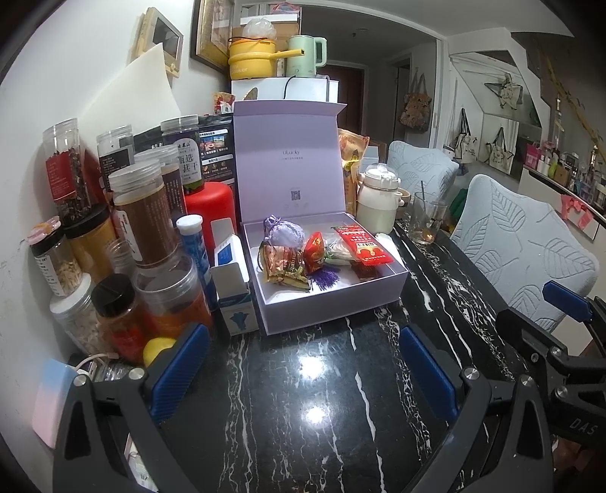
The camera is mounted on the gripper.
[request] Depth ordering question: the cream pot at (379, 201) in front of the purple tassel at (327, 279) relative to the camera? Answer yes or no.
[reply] no
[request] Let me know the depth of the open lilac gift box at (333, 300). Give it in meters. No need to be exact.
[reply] ~0.30 m
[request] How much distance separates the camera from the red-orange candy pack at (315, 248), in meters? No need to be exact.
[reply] ~0.38 m
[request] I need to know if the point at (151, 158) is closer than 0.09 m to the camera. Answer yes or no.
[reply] no
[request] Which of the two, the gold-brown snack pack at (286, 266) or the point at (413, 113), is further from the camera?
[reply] the point at (413, 113)
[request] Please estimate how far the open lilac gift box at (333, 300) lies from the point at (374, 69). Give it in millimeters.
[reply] ~4034 mm
